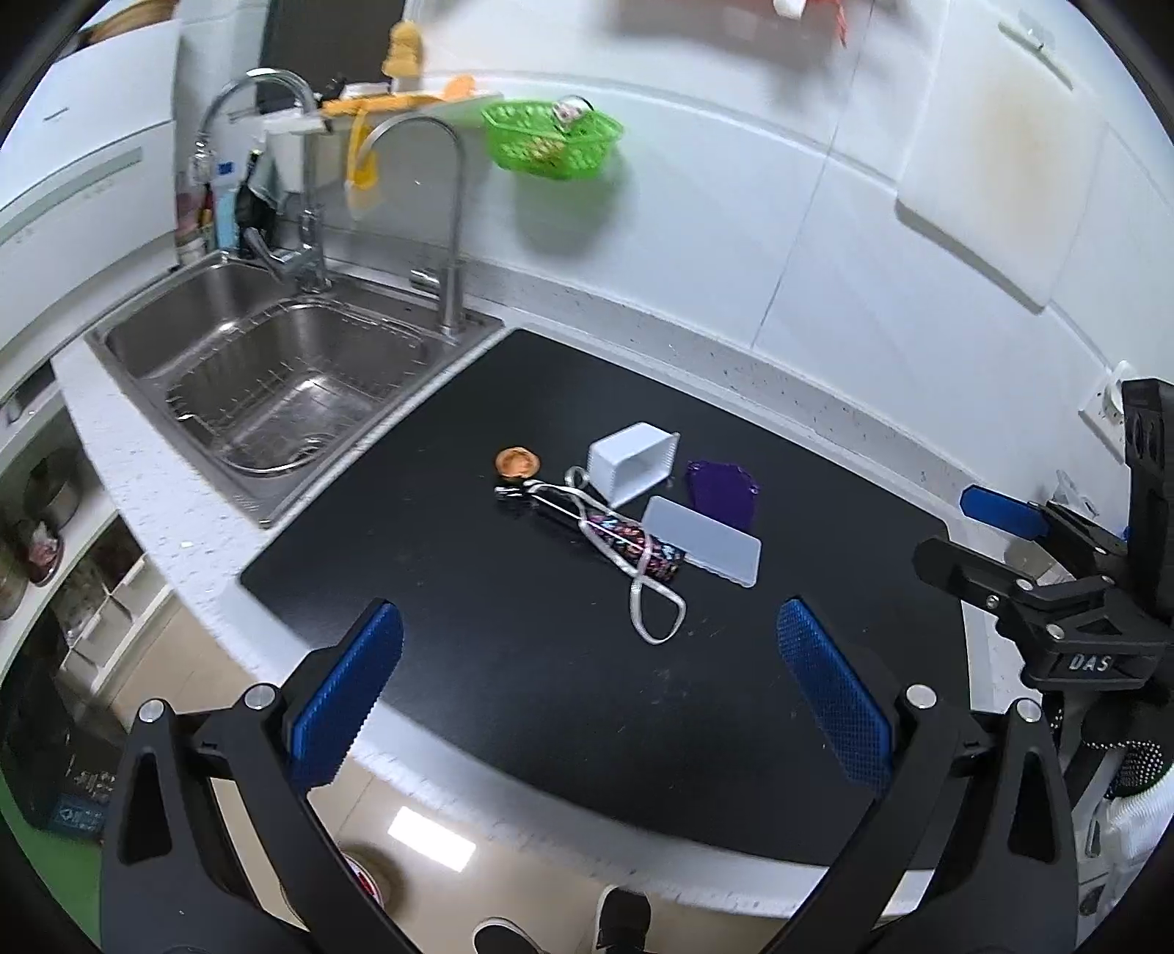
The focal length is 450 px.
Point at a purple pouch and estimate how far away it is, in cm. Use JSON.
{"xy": [720, 494], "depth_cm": 41.0}
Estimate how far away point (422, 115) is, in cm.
31.3
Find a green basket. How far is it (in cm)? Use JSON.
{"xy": [551, 139], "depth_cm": 35.3}
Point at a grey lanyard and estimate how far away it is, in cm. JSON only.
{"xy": [638, 565], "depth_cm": 33.7}
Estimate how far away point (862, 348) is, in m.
0.457
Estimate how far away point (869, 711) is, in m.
0.062
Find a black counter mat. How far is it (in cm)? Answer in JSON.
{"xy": [456, 609], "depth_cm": 29.1}
